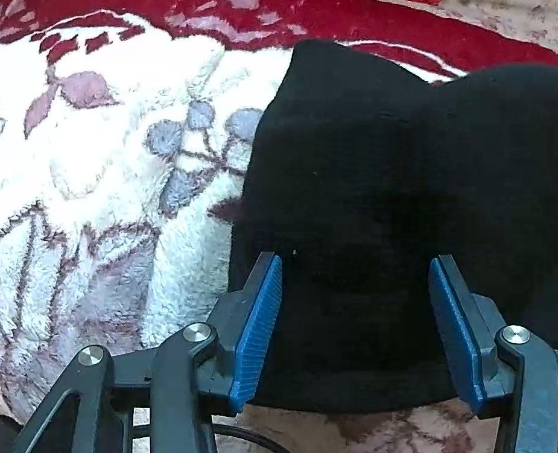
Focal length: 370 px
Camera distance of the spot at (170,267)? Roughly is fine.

about 17 centimeters

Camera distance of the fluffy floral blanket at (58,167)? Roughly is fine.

about 19 centimeters

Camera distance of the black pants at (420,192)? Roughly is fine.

about 13 centimeters

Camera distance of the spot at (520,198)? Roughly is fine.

about 13 centimeters

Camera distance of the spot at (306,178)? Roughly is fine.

about 13 centimeters

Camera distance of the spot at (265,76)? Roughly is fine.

about 22 centimeters

